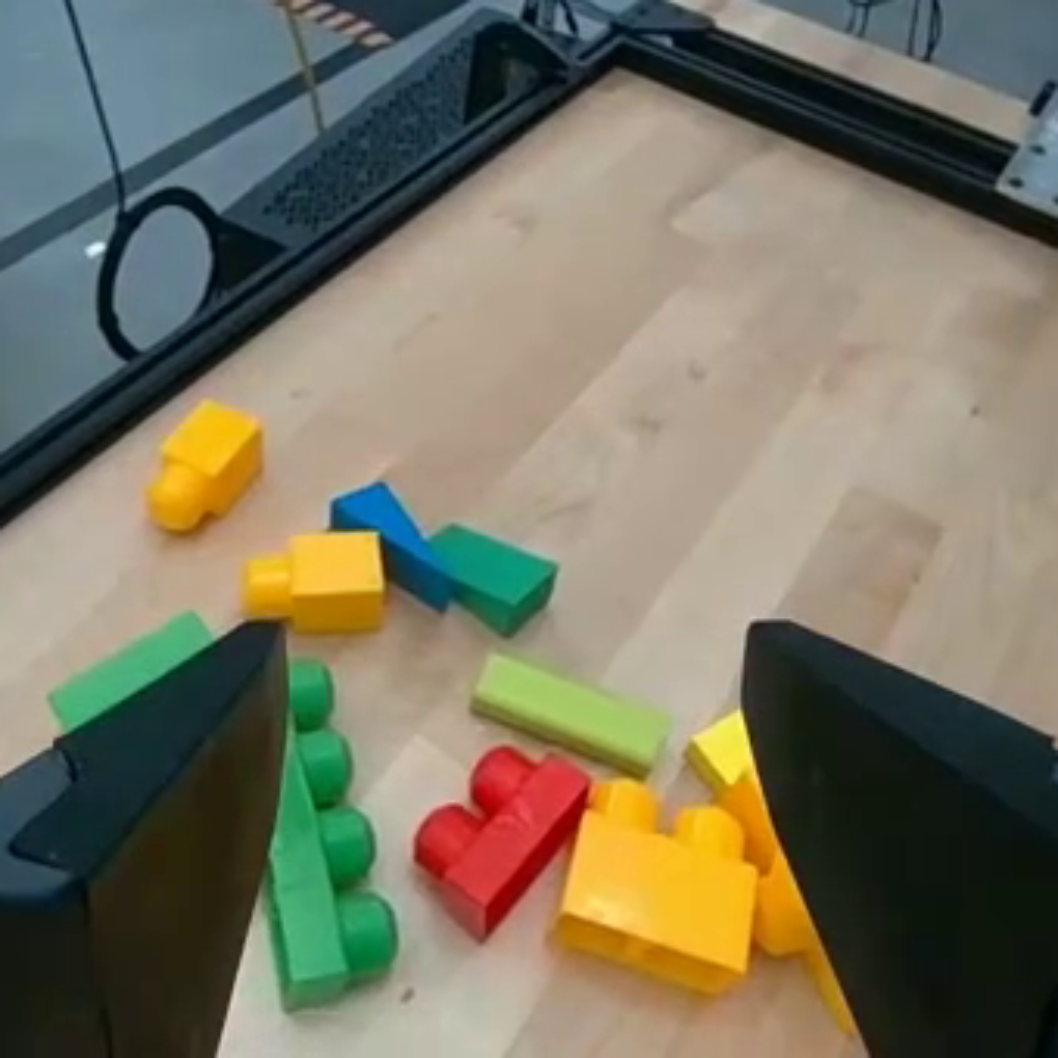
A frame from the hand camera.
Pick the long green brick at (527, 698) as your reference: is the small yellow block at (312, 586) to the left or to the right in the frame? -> left
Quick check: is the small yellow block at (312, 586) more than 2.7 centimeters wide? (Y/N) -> Y
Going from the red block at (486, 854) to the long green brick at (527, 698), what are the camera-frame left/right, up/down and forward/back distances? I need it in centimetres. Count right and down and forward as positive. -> [2.0, -4.3, 5.6]
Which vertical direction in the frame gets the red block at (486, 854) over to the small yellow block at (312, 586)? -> up
